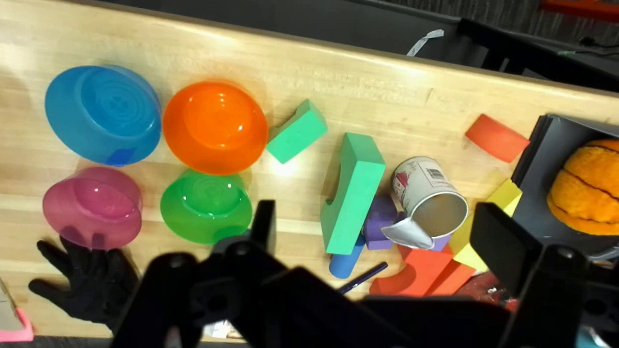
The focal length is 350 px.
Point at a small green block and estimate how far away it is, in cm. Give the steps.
Position in the image: (298, 135)
Edge pixels: (274, 157), (320, 111)
Apparent span = √((320 - 274)² + (157 - 111)²) = 65 px
Actual span ≈ 7.8 cm
Distance = focal length × actual span / apparent span = 350 × 7.8 / 65 = 42.0 cm
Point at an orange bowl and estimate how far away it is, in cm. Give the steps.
Position in the image: (215, 127)
Edge pixels: (174, 95), (256, 161)
Apparent span = √((256 - 174)² + (161 - 95)²) = 105 px
Actual span ≈ 11.7 cm
Distance = focal length × actual span / apparent span = 350 × 11.7 / 105 = 39.0 cm
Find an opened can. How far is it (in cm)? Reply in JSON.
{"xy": [425, 186], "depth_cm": 43.6}
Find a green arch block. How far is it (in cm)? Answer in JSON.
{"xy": [355, 194], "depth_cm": 42.5}
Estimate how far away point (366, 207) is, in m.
0.44
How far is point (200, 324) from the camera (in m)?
0.11
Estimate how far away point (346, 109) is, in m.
0.44
